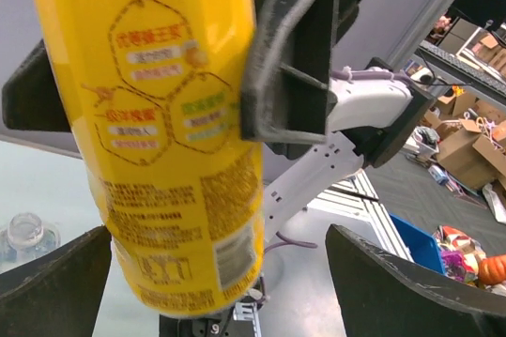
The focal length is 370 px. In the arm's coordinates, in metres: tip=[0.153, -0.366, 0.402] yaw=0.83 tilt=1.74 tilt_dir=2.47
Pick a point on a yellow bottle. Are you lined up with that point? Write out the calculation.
Yellow bottle: pixel (147, 40)
Where the gripper would land if it went straight down: (218, 233)
Gap right in the picture ≈ -0.044 m
Gap up in the picture ≈ -0.017 m (as if seen from straight overhead; perspective puts the point's pixel above the landing spot)
Picture right, in the arm's axes = (cos(yaw), sin(yaw)) = (cos(0.83), sin(0.83)) = (0.675, 0.738)
Picture up, in the arm's axes = (-sin(yaw), cos(yaw)) = (-0.738, 0.675)
Move = gap right * picture right + gap up * picture up = -0.044 * (0.675, 0.738) + (-0.017) * (-0.738, 0.675) = (-0.017, -0.044) m
New position = tip + move = (0.153, -0.366) + (-0.017, -0.044) = (0.136, -0.410) m
Length of the move = sqrt((-0.017)^2 + (-0.044)^2) = 0.047 m
Lined up (within 0.02 m)? 0.047 >= 0.02, so no
